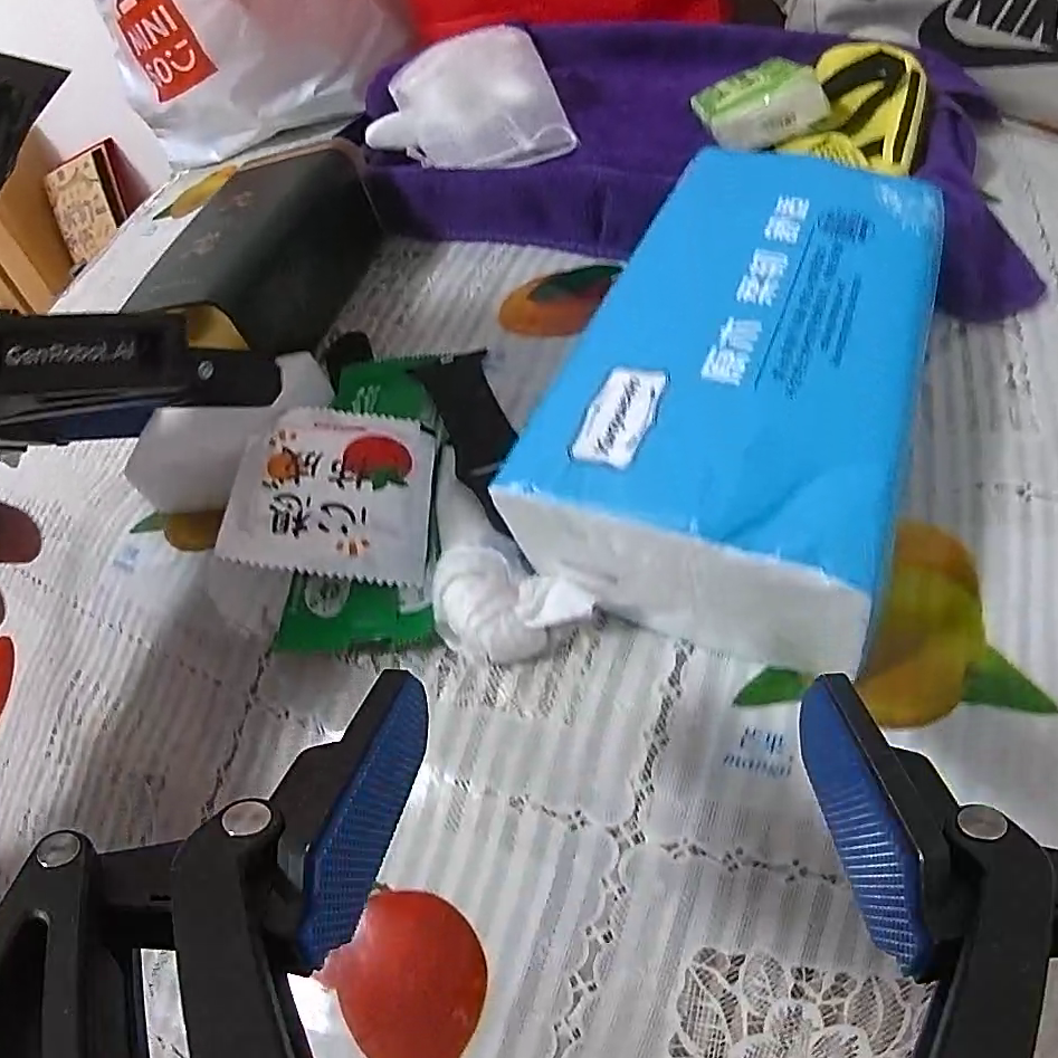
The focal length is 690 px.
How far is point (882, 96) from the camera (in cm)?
25.5
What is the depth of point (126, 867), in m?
0.064
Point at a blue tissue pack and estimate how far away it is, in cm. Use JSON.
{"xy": [708, 465], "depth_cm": 14.3}
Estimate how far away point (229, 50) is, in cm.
35.5
